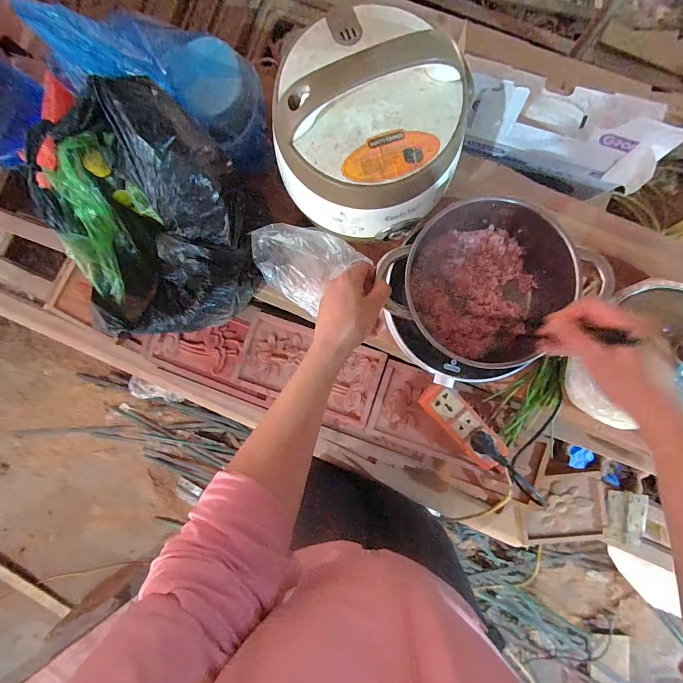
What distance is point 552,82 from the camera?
0.89 m

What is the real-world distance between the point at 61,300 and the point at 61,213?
397mm

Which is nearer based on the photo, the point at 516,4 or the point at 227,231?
the point at 227,231

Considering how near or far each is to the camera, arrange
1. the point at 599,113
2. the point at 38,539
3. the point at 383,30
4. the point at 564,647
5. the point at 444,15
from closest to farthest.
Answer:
the point at 383,30 → the point at 599,113 → the point at 444,15 → the point at 564,647 → the point at 38,539

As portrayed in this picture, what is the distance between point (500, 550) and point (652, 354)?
1292 millimetres

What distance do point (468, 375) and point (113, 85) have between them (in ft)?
1.90

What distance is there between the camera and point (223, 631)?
23.4 cm

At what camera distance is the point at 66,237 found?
0.47 m

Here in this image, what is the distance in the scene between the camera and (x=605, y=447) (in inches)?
24.63

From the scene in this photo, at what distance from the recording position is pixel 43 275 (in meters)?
0.91

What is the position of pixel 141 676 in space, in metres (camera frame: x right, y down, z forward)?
(-0.108, 0.180, 0.190)

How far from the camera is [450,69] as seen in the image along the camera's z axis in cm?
39.9

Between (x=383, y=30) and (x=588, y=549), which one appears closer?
(x=383, y=30)

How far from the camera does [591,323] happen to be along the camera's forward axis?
1.096 ft

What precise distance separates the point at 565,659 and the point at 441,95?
5.827 ft

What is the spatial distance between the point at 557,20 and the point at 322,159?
61.50 inches

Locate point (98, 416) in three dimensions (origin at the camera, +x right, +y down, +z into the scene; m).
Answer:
(-0.970, 0.299, 1.412)

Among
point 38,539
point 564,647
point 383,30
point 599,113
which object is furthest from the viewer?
point 38,539

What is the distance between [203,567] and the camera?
10.03 inches

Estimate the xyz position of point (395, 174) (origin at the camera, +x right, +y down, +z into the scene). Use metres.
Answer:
(0.061, -0.189, 0.400)

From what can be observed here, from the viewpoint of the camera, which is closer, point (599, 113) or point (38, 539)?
point (599, 113)

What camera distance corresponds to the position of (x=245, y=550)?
278 mm

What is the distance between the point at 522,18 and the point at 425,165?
1465 mm
